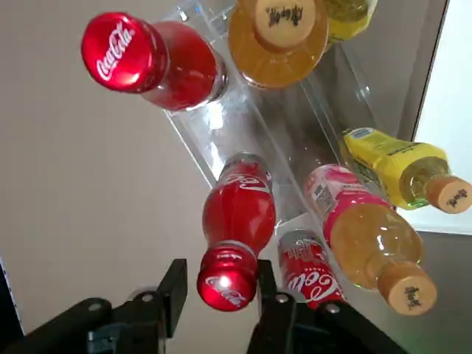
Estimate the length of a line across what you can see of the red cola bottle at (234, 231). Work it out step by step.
Real size ~ 4.3 cm
Endpoints: (203, 229), (271, 235)
Apparent size = sqrt((271 - 203)**2 + (235 - 229)**2) = 68 px
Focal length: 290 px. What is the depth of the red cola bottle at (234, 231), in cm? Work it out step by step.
Distance = focal length * real size / apparent size = 290 * 4.3 / 68 = 18.3 cm
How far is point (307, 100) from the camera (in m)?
0.422
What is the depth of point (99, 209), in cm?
49.5
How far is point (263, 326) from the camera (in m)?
0.085
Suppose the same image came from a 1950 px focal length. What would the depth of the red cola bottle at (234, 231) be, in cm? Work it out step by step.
Distance = focal length * real size / apparent size = 1950 * 4.3 / 68 = 123.3 cm
